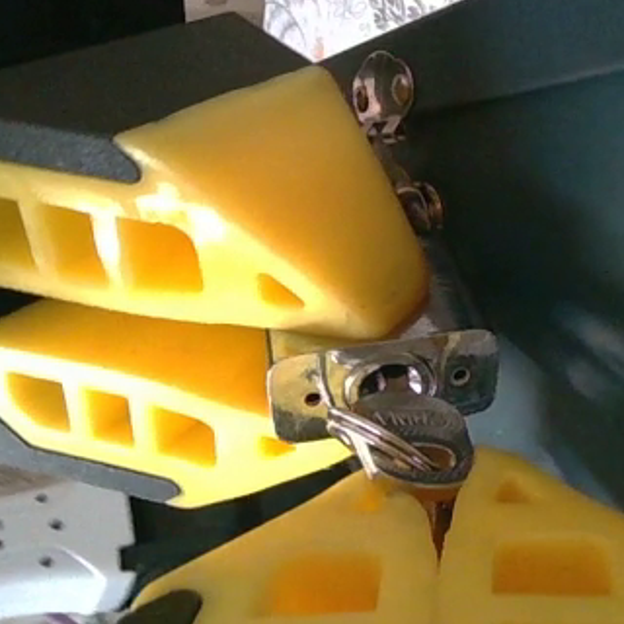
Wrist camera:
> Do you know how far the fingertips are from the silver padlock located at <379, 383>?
1.6 centimeters
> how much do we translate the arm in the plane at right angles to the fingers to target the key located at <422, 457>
0.2 centimeters to the left, then 1.0 centimeters up
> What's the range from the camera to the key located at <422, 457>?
8.5 centimeters
